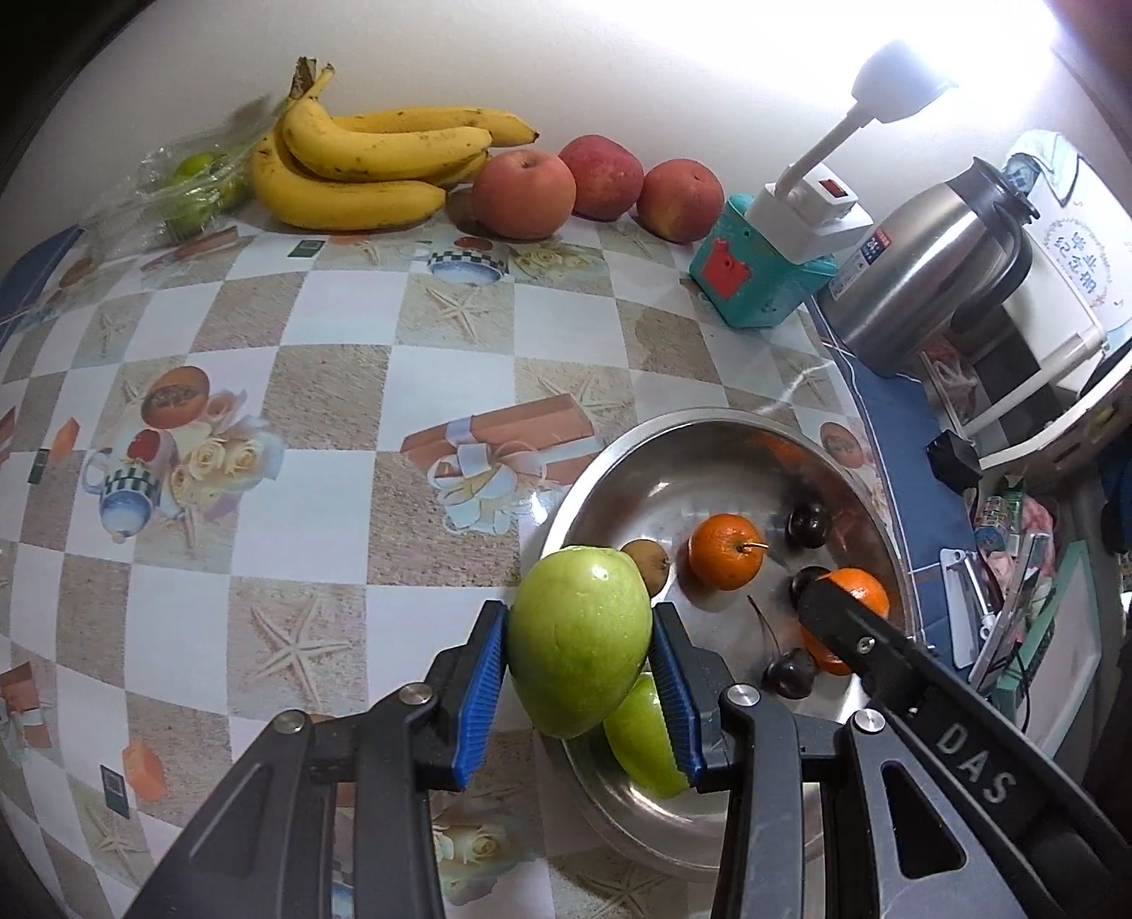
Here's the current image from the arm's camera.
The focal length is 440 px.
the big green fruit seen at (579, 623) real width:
3.6 cm.
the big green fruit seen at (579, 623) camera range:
9.9 cm.
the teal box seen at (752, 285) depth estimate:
26.2 cm.
